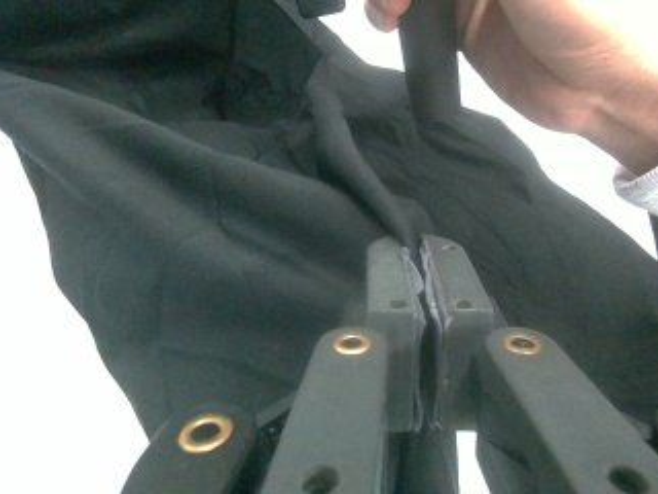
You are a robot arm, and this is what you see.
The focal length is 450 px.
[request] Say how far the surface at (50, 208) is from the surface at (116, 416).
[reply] 9.0 centimeters
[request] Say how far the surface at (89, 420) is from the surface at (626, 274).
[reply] 28.5 centimeters
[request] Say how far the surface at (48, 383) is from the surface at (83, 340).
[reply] 1.7 centimeters
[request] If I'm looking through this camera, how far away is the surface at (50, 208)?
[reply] 18.9 centimeters
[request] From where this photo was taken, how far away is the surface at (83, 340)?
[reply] 16.5 centimeters
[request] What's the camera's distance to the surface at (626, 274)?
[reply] 26.0 centimeters
